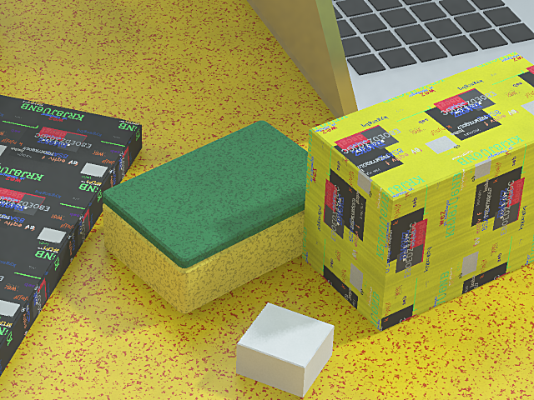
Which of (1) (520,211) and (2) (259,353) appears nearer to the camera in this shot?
(2) (259,353)

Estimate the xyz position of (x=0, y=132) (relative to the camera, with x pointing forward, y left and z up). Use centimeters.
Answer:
(84.2, 13.6, 3.4)

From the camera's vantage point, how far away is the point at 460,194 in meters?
0.73

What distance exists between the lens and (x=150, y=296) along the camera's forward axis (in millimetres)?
770

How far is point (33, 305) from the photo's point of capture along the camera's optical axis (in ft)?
2.46

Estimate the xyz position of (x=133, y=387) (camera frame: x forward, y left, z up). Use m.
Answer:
(0.722, 0.058, -0.082)

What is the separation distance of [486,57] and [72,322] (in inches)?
11.75

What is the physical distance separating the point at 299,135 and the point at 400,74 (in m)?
0.07

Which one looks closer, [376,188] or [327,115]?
[376,188]

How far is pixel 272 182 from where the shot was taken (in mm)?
785

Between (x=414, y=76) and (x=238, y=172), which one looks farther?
(x=414, y=76)

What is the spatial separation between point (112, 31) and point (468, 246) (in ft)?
0.95

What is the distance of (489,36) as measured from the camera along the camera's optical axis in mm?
933

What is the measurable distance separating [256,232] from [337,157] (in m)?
0.06

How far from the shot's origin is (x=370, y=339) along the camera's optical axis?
0.75 m

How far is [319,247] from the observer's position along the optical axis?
2.547ft

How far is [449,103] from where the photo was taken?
2.511 feet
